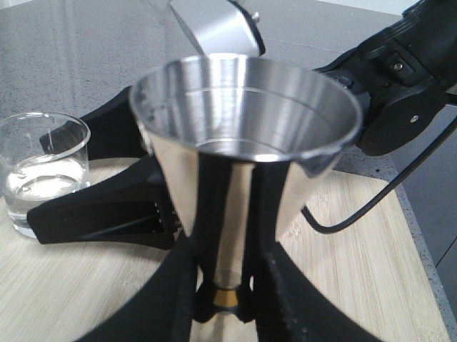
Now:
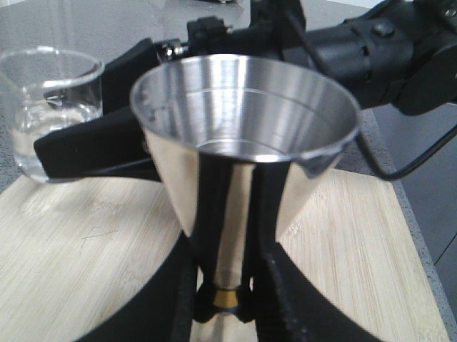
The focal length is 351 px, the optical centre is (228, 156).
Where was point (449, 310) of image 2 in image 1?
[450, 312]
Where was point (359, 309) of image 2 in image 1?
[360, 311]
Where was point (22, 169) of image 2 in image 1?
moved
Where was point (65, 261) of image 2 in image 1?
[67, 261]
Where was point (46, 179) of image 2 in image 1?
moved
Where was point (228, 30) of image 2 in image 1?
moved
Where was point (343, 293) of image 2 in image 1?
[345, 294]
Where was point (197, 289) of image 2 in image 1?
on the gripper
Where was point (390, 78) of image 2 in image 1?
moved
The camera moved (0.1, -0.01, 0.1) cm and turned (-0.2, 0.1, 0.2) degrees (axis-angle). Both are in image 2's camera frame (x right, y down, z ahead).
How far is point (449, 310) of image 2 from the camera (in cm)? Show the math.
Match in image 1: (450, 312)
Lens distortion: small
Corrected for the turn = (450, 312) rotated by (0.2, -0.1, -0.2) degrees = (449, 310)
Disparity in x = 449 - 449 = 0 px, too small to triangulate
Depth by eye ≈ 22.8 cm
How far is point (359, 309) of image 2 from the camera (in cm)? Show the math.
Match in image 1: (360, 311)
Lens distortion: small
Corrected for the turn = (360, 311) rotated by (0.2, -0.1, -0.2) degrees = (360, 309)
Disparity in x = 360 - 359 = 1 px, too small to triangulate
Depth by eye ≈ 19.8 cm
